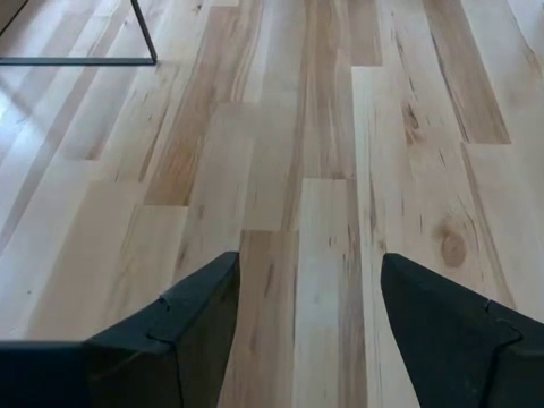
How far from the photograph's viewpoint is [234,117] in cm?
34.1

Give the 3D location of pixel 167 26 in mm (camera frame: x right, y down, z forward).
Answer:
(-121, -205, 428)

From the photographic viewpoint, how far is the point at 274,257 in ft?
0.855

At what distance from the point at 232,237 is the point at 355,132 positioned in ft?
0.468

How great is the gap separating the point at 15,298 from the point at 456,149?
1.161 feet

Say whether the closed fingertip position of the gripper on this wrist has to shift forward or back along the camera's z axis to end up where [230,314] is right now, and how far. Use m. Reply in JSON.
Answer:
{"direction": "back", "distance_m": 0.018}

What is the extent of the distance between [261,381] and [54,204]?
0.702ft

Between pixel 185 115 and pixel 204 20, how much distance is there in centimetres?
15.6

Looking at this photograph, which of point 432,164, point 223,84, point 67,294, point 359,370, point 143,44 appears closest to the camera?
point 359,370

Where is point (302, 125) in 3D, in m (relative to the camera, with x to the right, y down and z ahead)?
(0.027, -0.070, 0.329)

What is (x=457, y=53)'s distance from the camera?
0.370 meters

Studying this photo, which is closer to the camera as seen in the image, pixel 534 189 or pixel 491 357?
pixel 491 357

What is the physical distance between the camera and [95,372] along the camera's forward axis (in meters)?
0.035

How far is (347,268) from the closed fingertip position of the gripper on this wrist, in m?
0.150

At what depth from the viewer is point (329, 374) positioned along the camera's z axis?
217mm

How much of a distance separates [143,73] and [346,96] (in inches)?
8.27

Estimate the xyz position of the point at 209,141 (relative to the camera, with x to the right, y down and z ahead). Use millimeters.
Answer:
(-55, -55, 327)

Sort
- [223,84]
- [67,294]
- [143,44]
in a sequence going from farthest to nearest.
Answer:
[143,44]
[223,84]
[67,294]

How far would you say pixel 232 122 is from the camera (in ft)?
1.103

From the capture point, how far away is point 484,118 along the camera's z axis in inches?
12.57

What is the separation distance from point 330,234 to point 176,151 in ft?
0.501

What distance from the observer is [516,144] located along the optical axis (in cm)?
30.1

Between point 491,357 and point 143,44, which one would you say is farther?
point 143,44

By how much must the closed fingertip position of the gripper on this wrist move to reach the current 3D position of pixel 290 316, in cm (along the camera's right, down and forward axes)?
(-0.2, 5.3, 12.8)

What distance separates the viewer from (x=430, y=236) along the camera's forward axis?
261 millimetres

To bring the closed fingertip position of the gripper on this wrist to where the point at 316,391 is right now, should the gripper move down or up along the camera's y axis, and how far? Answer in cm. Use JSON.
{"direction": "down", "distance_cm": 9.0}

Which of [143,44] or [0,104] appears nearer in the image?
[0,104]
